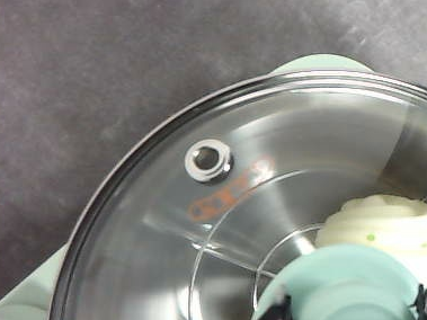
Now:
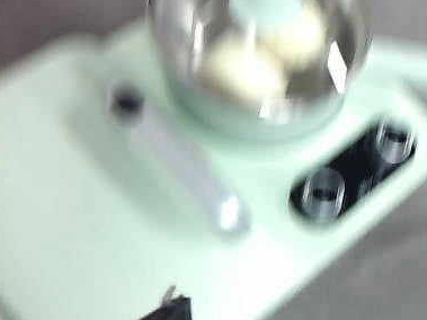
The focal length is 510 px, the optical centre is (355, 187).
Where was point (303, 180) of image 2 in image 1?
out of view
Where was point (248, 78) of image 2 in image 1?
out of view
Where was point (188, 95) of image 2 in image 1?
out of view
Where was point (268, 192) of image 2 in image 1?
out of view
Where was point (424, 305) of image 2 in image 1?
out of view
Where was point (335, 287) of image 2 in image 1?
out of view
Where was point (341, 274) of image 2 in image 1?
out of view
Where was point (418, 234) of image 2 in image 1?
out of view
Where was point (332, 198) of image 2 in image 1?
out of view
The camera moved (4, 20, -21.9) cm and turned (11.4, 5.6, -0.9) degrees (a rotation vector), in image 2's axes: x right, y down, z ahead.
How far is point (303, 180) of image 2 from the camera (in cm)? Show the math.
In image 1: out of view, so can't triangulate
Estimated depth ≈ 42.0 cm
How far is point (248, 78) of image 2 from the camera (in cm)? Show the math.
In image 1: out of view, so can't triangulate
Estimated depth ≈ 35.9 cm
